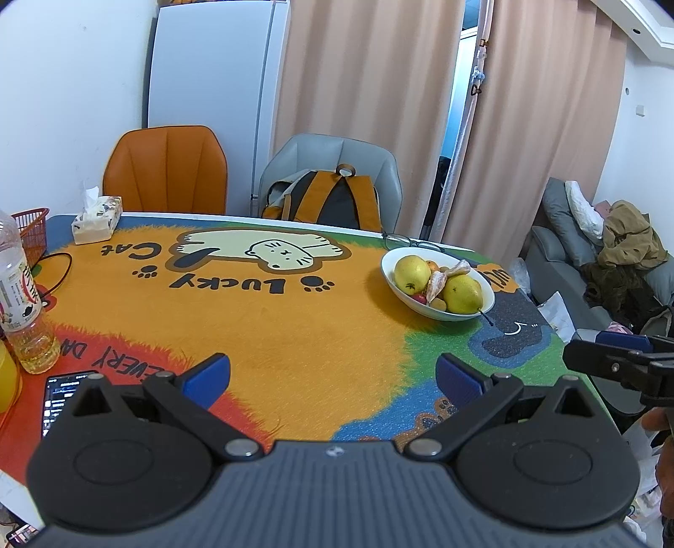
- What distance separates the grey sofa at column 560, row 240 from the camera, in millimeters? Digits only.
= 1780
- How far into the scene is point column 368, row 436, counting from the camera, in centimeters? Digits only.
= 29
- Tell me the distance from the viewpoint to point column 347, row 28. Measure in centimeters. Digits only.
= 124
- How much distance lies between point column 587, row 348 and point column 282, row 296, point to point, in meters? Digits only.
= 0.39
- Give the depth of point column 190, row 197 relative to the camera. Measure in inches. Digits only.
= 42
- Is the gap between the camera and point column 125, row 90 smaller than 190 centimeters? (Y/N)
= Y
